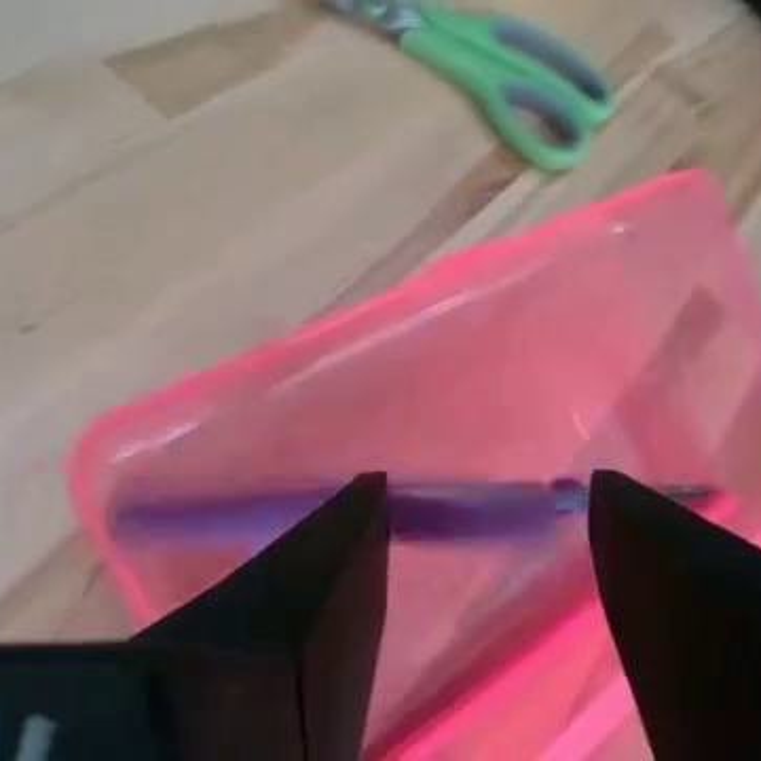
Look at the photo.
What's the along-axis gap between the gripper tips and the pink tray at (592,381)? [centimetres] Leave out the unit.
14.4
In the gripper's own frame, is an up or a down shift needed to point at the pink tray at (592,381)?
down
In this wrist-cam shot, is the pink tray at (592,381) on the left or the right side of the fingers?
right
